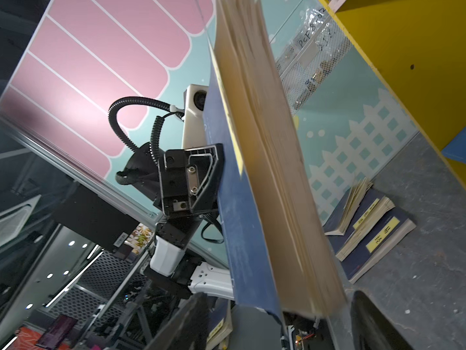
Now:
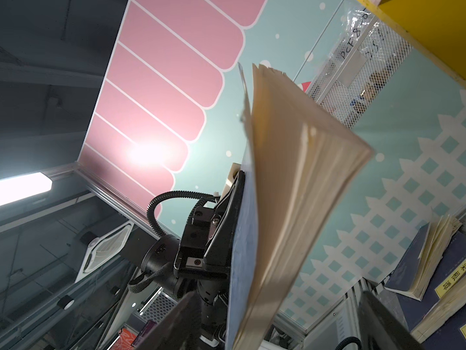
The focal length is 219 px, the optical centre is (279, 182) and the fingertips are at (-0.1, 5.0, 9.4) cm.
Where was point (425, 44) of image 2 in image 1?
[361, 45]
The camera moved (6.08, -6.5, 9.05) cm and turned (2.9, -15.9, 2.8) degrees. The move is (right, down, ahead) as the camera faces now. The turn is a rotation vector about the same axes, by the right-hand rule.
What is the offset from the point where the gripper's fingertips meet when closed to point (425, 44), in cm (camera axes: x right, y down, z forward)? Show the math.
Match in image 1: (361, 45)
Lens distortion: small, but non-square pixels can throw off triangulation
Estimated depth: about 16.4 cm
Right of the camera: about 11.0 cm
Down from the camera: about -9.7 cm
From the fingertips = (right, down, depth) - fingertips = (11.0, -9.7, 16.4) - (-0.1, 5.0, 9.4) = (11.1, -14.7, 7.0) cm
Between the fingers? no
